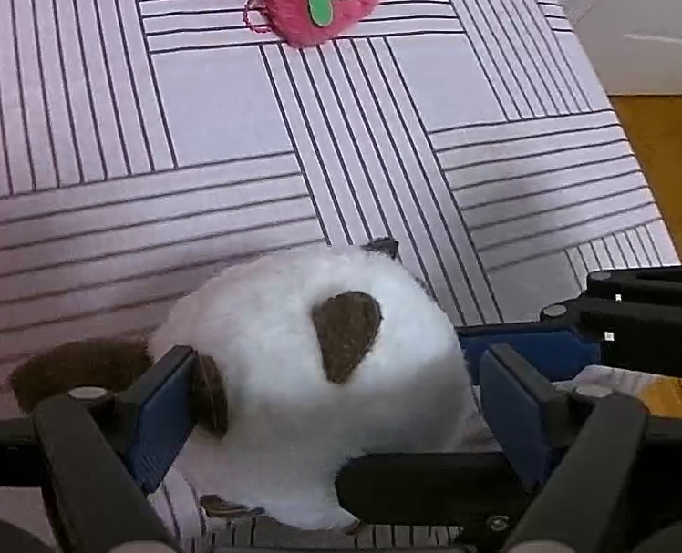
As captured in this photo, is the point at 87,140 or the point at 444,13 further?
the point at 444,13

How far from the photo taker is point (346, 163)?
1.032 ft

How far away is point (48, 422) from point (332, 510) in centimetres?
8.4

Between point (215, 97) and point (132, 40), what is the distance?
0.049m

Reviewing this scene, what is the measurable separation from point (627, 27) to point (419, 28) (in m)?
0.939

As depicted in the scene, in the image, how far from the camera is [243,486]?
151mm

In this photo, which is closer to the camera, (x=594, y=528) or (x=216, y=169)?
(x=594, y=528)

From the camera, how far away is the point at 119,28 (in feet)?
0.962

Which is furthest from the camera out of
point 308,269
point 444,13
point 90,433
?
point 444,13

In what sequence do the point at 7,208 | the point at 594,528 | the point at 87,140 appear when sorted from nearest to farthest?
1. the point at 594,528
2. the point at 7,208
3. the point at 87,140

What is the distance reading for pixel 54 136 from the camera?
266mm

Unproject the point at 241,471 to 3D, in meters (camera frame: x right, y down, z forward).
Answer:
(-0.022, 0.044, 0.149)

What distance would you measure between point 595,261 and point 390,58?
15.6 centimetres

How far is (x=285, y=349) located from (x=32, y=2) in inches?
9.35

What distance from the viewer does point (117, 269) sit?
0.260 metres

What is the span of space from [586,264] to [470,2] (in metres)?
0.173

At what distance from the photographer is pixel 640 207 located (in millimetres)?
380

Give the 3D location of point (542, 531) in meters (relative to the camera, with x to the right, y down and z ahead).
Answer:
(0.021, 0.027, 0.066)

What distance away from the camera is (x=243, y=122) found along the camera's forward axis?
0.302m

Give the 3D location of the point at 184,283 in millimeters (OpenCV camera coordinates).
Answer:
(-63, 3, 269)

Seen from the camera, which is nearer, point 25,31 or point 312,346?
point 312,346

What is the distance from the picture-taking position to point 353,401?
5.79 inches

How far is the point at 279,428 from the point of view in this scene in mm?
146
